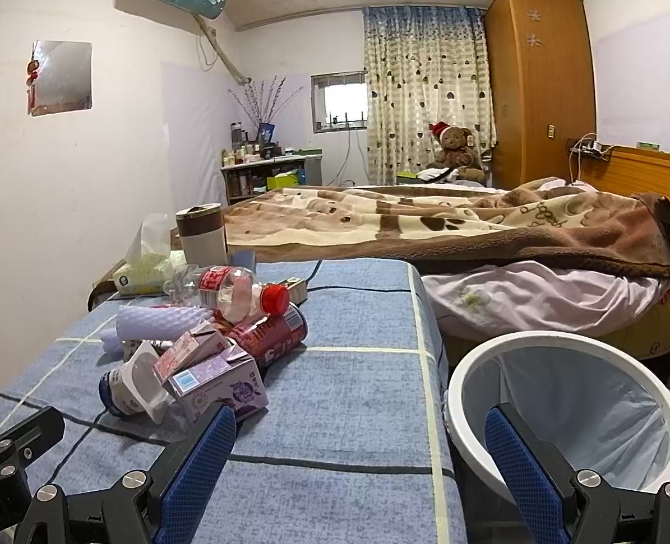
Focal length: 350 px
* **distance the surface at (304, 110) to the surface at (392, 29):** 1.02 m
* **distance the surface at (355, 68) to the surface at (327, 82):** 0.27 m
* **distance the surface at (266, 30) to the surface at (157, 261):** 2.91 m
